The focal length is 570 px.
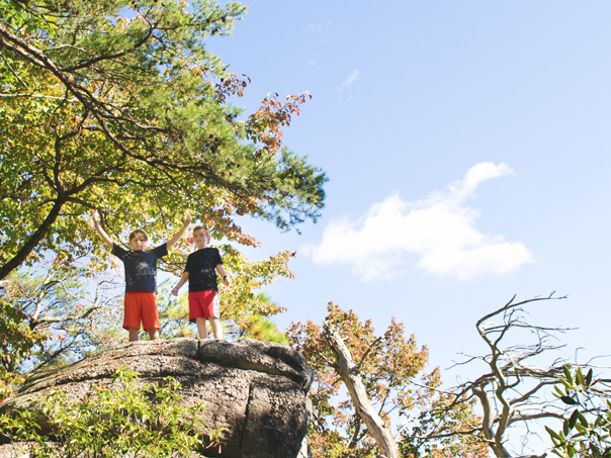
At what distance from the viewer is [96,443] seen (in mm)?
4142

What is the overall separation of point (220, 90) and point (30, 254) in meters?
4.48

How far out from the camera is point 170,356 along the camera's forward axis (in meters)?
6.24

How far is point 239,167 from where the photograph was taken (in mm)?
6608

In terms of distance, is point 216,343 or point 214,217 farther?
point 214,217

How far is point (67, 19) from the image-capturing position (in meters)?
6.63

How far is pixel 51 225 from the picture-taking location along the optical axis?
956cm

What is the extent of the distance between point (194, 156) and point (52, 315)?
10.1 metres

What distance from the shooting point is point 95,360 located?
634 centimetres

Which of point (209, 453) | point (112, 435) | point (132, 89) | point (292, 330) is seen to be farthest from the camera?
point (292, 330)

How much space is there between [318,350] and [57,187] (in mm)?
8727

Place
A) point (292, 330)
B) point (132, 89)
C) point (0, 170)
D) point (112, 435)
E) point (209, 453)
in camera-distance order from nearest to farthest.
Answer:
point (112, 435)
point (209, 453)
point (132, 89)
point (0, 170)
point (292, 330)

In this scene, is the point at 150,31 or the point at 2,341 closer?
the point at 150,31

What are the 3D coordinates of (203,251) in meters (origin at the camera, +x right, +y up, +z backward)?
(-1.27, -0.27, -6.95)

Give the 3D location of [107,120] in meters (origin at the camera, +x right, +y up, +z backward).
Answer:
(-3.05, 1.67, -8.50)

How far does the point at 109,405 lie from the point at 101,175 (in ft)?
18.9

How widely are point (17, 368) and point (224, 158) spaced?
10.4 meters

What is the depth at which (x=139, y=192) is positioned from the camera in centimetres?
999

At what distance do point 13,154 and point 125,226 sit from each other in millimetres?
2295

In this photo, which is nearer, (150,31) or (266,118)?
(150,31)

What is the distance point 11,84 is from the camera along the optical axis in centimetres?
922

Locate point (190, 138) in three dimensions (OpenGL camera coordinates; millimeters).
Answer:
(-1355, 1067, -6530)

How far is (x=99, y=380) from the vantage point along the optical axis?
5.79 metres
